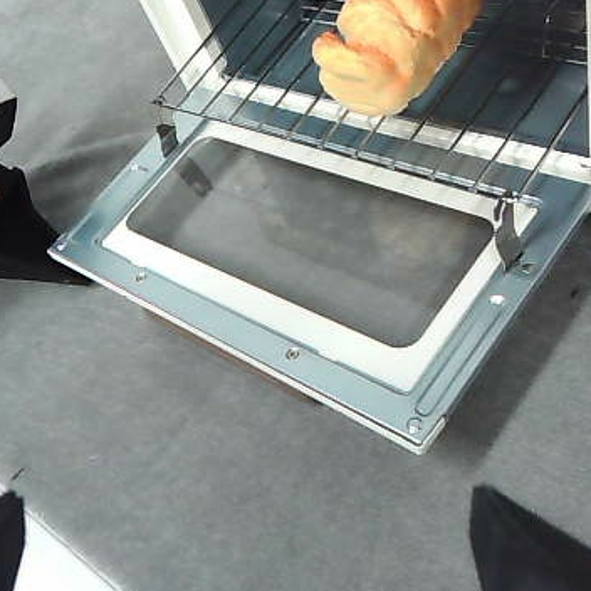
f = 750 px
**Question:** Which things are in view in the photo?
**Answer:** Bread, wire rack, toaster oven with open door, grey surface, black gripper fingers

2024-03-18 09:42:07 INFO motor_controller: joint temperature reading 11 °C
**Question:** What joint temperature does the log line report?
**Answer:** The log line reports a joint temperature of 11 °C.

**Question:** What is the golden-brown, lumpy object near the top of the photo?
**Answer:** A piece of bread

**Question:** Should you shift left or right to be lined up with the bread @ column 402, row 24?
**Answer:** right

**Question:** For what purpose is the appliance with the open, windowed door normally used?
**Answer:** Baking or toasting food

